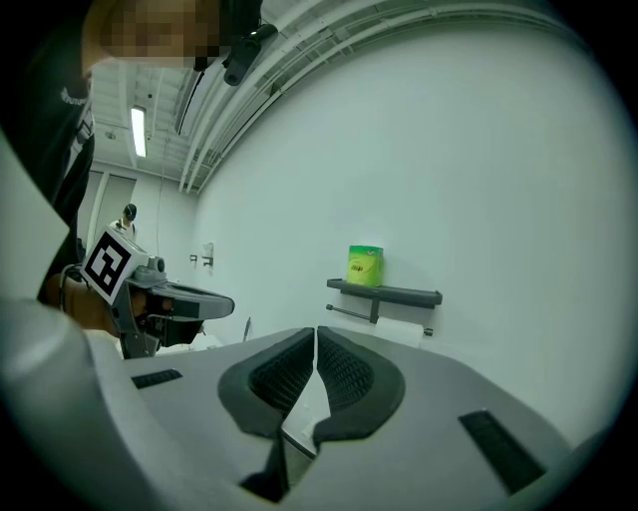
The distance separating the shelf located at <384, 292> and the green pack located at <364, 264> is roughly 8.3cm.
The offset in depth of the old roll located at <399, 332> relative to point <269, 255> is -48.9cm.
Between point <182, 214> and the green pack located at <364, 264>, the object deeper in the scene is point <182, 214>.
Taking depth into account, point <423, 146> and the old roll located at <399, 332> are 53.6cm apart.
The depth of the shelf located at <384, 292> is 31.8cm.
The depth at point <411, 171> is 37.8cm.
